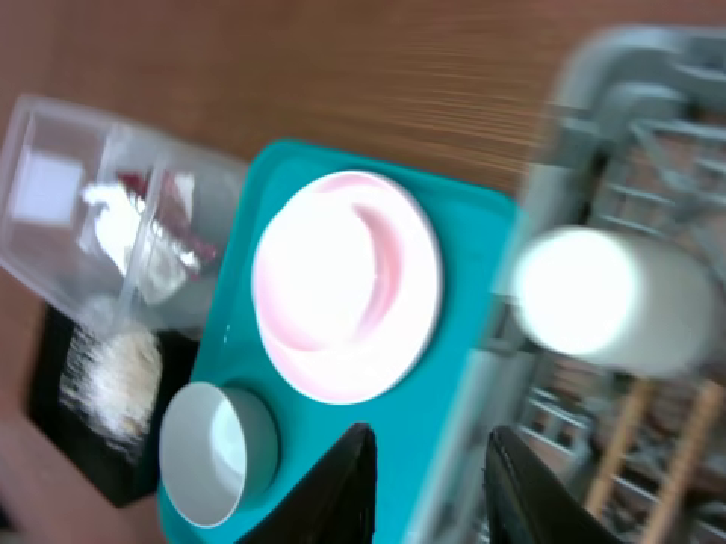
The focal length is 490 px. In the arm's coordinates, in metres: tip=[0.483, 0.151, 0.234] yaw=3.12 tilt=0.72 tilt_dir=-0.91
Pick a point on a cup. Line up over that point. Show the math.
Cup: pixel (613, 299)
Spot straight below the gripper: (611, 365)
Offset right in the picture ≈ 0.016 m
Offset up in the picture ≈ 0.034 m
Picture right, in the arm's axes = (cos(yaw), sin(yaw)) = (cos(3.12), sin(3.12)) = (-1.000, 0.022)
Picture up, in the arm's axes = (-sin(yaw), cos(yaw)) = (-0.022, -1.000)
Move = offset right × picture right + offset up × picture up = 0.016 × (-1.000, 0.022) + 0.034 × (-0.022, -1.000) = (-0.017, -0.034) m
New position = tip + move = (0.483, 0.151) + (-0.017, -0.034) = (0.466, 0.117) m
Length of the move = √((-0.017)² + (-0.034)²) = 0.038 m
Already lined up (within 0.02 m)? 0.038 ≥ 0.02, so no
